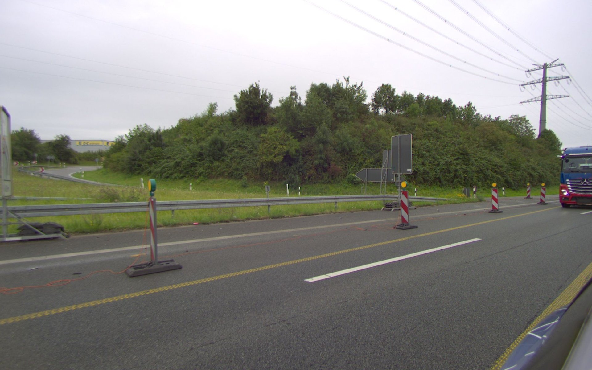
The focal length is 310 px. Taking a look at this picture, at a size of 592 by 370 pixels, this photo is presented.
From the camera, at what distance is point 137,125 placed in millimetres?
53647

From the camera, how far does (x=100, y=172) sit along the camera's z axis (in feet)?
170

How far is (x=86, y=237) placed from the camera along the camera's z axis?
785 centimetres

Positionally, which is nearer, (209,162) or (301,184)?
(301,184)

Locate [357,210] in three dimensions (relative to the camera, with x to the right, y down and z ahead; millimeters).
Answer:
(3291, 1380, 15344)

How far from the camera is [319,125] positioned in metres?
41.1

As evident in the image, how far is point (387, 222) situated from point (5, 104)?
1118 centimetres

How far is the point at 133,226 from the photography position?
9.39 m

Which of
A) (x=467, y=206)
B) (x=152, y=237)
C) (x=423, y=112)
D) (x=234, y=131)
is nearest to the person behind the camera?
(x=152, y=237)

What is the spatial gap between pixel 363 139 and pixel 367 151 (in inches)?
65.8

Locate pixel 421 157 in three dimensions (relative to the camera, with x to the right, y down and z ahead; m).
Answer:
(16.54, -3.00, 39.15)

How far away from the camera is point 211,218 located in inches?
420

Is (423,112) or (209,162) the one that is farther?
(423,112)

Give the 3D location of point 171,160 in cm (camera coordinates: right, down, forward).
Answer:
(-1630, -267, 4129)

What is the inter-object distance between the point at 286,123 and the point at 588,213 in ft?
101

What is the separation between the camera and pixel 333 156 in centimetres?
3677

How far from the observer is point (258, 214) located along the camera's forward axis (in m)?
12.2

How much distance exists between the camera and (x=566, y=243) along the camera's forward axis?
7.50m

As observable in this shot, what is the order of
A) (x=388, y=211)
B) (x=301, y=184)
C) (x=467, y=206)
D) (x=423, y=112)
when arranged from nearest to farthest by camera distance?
(x=388, y=211)
(x=467, y=206)
(x=301, y=184)
(x=423, y=112)

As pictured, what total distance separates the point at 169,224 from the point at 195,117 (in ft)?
141

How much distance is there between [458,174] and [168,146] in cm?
4071

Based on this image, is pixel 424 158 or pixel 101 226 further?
pixel 424 158

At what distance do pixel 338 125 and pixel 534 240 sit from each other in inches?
1483
